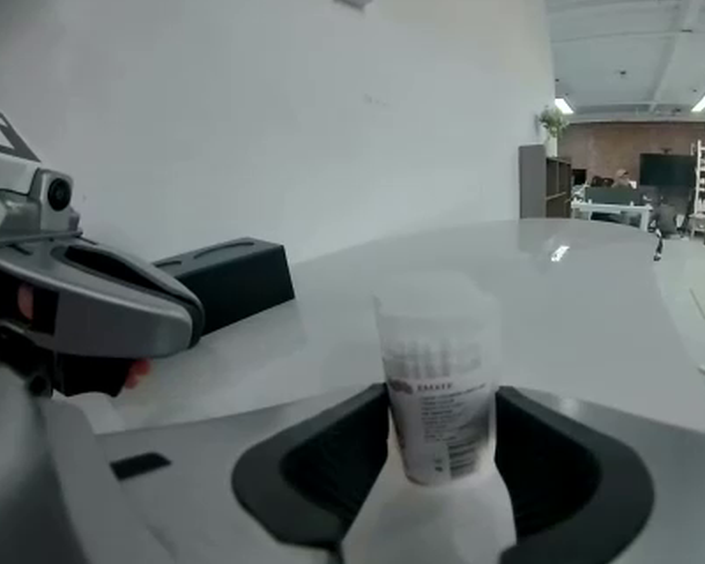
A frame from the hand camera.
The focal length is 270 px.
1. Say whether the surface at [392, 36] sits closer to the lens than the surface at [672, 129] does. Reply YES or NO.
YES.
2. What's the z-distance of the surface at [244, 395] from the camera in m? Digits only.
0.202
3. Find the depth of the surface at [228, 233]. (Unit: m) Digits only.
0.432
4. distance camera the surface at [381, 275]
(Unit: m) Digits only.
0.392
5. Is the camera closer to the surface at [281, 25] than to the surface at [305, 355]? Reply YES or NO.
NO.
